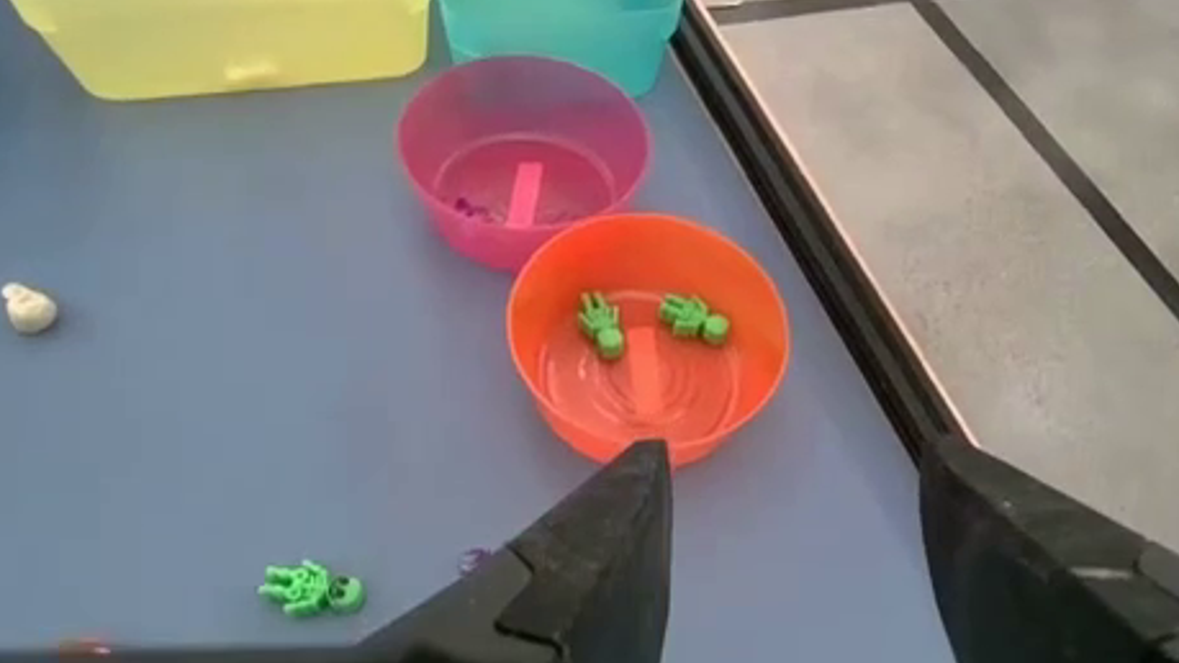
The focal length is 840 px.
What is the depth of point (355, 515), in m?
0.328
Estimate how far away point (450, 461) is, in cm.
34.7
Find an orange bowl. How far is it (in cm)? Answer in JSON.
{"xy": [684, 389], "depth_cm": 38.3}
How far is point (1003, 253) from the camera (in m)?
1.644
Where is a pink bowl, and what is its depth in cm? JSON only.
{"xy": [520, 129], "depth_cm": 44.9}
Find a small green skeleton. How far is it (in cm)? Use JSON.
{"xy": [314, 592], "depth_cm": 30.0}
